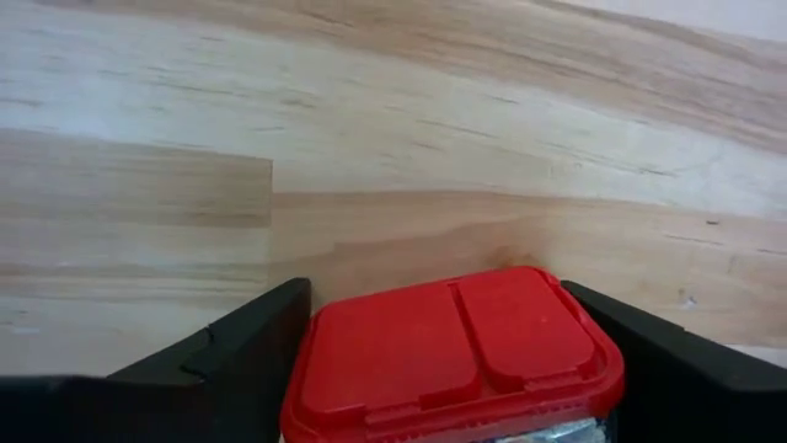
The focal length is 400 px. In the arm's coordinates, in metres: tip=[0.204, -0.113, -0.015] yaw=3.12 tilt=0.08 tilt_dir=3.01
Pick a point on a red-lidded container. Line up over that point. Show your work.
Red-lidded container: at (454, 345)
Spot straight below the gripper: (433, 294)
Offset right in the image ≈ -0.002 m
Offset up in the image ≈ 0.008 m, ignoring height (the point only appears below the landing spot because of the viewpoint)
Image right, in the arm's axes = (cos(yaw), sin(yaw)) = (cos(3.12), sin(3.12)) = (-1.000, 0.022)
Image up, in the arm's axes = (-sin(yaw), cos(yaw)) = (-0.022, -1.000)
Move = offset right × image right + offset up × image up = -0.002 × (-1.000, 0.022) + 0.008 × (-0.022, -1.000) = (0.002, -0.008) m
New position = tip + move = (0.204, -0.113) + (0.002, -0.008) = (0.206, -0.121) m
Distance to move = √(0.002² + (-0.008)²) = 0.008 m
Lined up before the move (within 0.02 m)? 0.008 < 0.02, so yes
